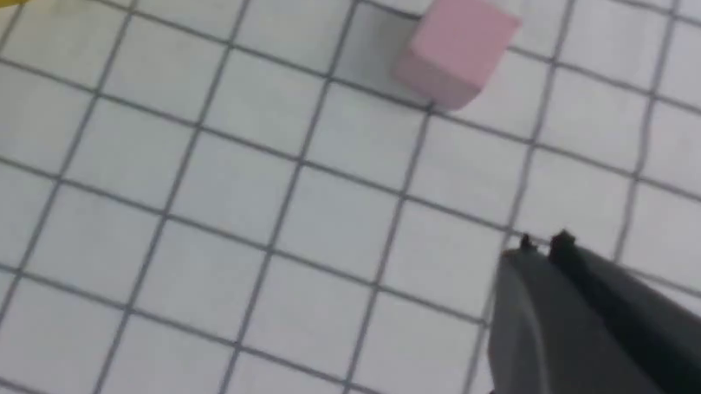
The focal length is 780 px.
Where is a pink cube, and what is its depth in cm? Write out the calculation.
Location: (454, 50)
Edge pixels: (428, 96), (482, 1)
Size in the image = √((482 - 428)² + (96 - 1)²) = 109 px
Physical size ≈ 4.6 cm
Distance from the camera = focal length × physical size / size in the image = 780 × 4.6 / 109 = 32.9 cm
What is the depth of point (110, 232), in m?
0.33
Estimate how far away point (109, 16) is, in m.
0.35
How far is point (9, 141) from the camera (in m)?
0.34
